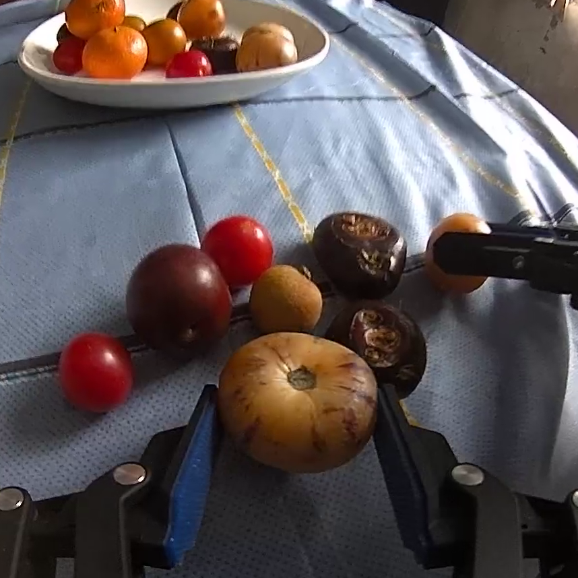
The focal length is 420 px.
Tell me the width of the dark plum at (177, 292) in the real world.
a. 10.8cm
b. 6.2cm
c. 3.5cm
d. 18.9cm
c. 3.5cm
Camera distance of the brown kiwi at (285, 299)?
a. 15.0cm
b. 27.8cm
a. 15.0cm
checking depth order, the dark plum at (177, 292) or the pale streaked melon-like fruit at (298, 400) nearer the camera?
a. the dark plum
b. the pale streaked melon-like fruit
b. the pale streaked melon-like fruit
Quick check: width of the pale streaked melon-like fruit at (298, 400)?
a. 4.4cm
b. 3.0cm
a. 4.4cm
Need the closer of the white oval dish at (176, 90) and the wrinkled dark fruit at (378, 341) to the camera.
a. the white oval dish
b. the wrinkled dark fruit
b. the wrinkled dark fruit
